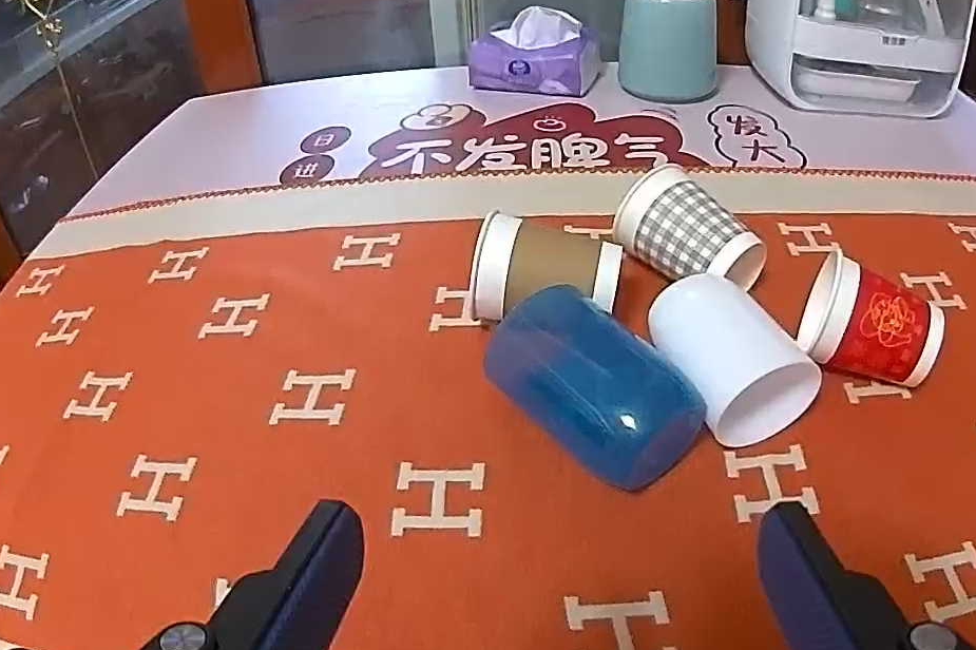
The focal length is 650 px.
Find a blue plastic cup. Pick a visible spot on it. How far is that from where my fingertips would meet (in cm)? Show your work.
Where the fingertips would meet: pixel (564, 500), depth ≈ 13.1 cm
Blue plastic cup: pixel (593, 396), depth ≈ 31.1 cm
Ahead = object depth − fingertip depth = 31.1 − 13.1 = 18.0 cm
Right of the fingertips ≈ 1.4 cm
Down from the fingertips ≈ -0.3 cm
Distance = √(ahead² + right² + down²) = √(18.0² + 1.4² + (-0.3)²) = 18.1 cm
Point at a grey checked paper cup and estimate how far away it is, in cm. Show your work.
Location: (688, 227)
Edges: (629, 191), (749, 288)
Size in pixels = √((749 − 629)² + (288 − 191)²) = 154 px
Actual size ≈ 10.1 cm
Distance = focal length × actual size / size in pixels = 650 × 10.1 / 154 = 42.6 cm
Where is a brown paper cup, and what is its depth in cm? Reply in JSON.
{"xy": [546, 274], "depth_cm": 37.1}
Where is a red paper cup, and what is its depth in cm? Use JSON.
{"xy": [873, 322], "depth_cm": 34.2}
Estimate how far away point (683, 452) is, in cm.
32.5
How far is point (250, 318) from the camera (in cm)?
42.7
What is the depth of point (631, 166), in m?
0.579
